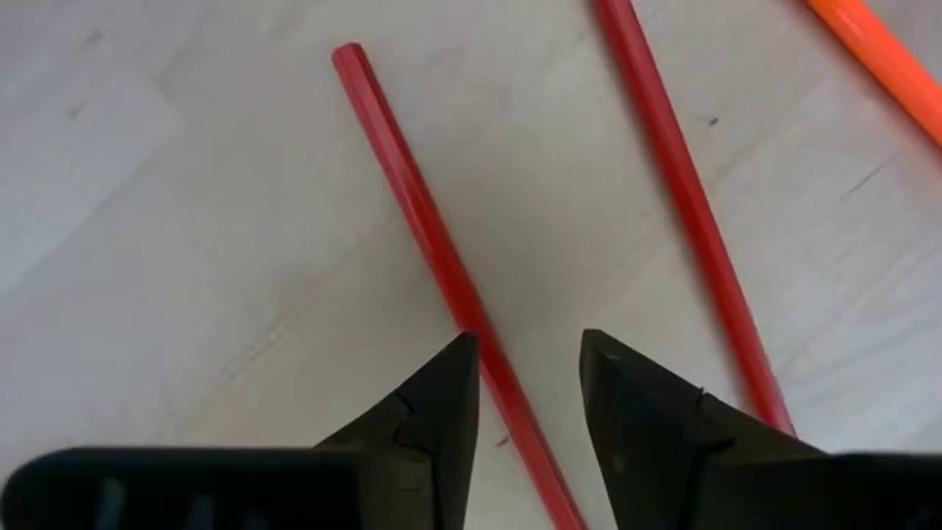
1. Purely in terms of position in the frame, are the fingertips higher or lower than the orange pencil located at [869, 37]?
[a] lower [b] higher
[a]
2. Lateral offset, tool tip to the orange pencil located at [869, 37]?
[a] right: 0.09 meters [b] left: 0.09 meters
[a]
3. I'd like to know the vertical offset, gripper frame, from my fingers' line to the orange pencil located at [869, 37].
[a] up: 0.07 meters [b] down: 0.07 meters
[a]
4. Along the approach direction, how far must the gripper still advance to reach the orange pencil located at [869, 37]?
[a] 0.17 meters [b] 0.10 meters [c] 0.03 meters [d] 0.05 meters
[c]
